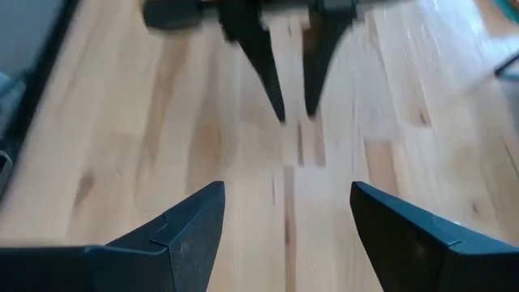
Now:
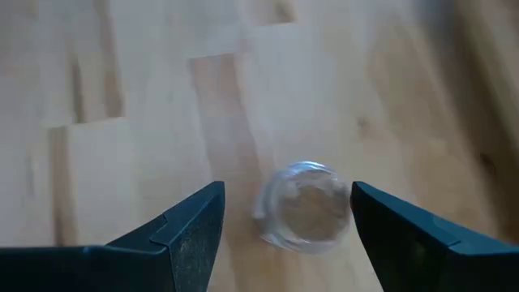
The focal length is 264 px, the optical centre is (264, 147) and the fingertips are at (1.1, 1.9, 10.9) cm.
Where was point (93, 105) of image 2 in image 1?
[308, 156]
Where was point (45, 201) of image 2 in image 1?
[280, 209]
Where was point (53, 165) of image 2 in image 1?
[286, 189]
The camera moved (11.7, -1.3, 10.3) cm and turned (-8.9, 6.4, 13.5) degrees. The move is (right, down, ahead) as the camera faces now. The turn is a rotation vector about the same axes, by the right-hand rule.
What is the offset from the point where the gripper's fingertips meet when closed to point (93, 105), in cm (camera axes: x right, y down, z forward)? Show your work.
Same point in image 1: (308, 156)
Lens distortion: small
Corrected for the turn = (308, 156) rotated by (8.9, -6.4, -13.5) degrees = (275, 108)
Shift in x = 275 - 93 = 182 px
Pixels from centre = 275 - 264 = 11 px
Depth = (focal length * move right - pixels from centre * move ahead) / shift = (264 * 11.7 - 11 * 10.3) / 182 = (3088.8 - 113.3) / 182 = 2975.5 / 182 = 16.3 cm
Right of the camera = (x - centre x) * depth / focal length = (93 - 264) * 16.3 / 264 = -10.6 cm
Down from the camera = (y - centre y) * depth / focal length = (105 - 147) * 16.3 / 264 = -2.6 cm
Offset = (right, down, depth) - fingertips = (-10.6, -2.6, 16.3) - (1.1, 1.9, 10.9) = (-11.7, -4.5, 5.4) cm
Would closing now pinch that exact spot? no
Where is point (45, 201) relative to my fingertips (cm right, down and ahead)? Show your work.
Same point in image 1: (280, 209)
Lens distortion: small
Corrected for the turn = (280, 209) rotated by (8.9, -6.4, -13.5) degrees = (260, 165)
Shift in x = 260 - 45 = 215 px
Pixels from centre = 260 - 264 = -4 px
Depth = (focal length * move right - pixels from centre * move ahead) / shift = (264 * 11.7 - (-4) * 10.3) / 215 = (3088.8 - (-41.2)) / 215 = 3130 / 215 = 14.6 cm
Right of the camera: about -12.3 cm
Down from the camera: about 3.0 cm
Offset = (right, down, depth) - fingertips = (-12.3, 3.0, 14.6) - (1.1, 1.9, 10.9) = (-13.4, 1.1, 3.7) cm
Would closing now pinch that exact spot? no
